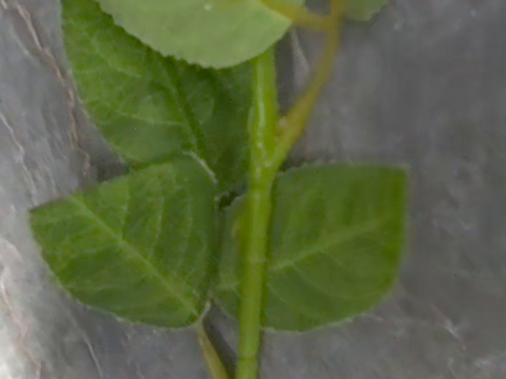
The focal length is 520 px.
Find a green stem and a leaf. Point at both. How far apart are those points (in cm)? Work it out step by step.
Green stem: at (262, 108), depth ≈ 10.3 cm
Leaf: at (339, 214), depth ≈ 11.0 cm
Difference across the image ≈ 2.6 cm
Depth difference = 11.0 - 10.3 = 0.7 cm
Straight-line distance = √(difference across the image² + depth difference²) = √(2.6² + 0.7²) = 2.7 cm
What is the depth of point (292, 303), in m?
0.114
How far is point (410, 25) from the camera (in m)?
0.110
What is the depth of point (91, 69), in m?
0.094
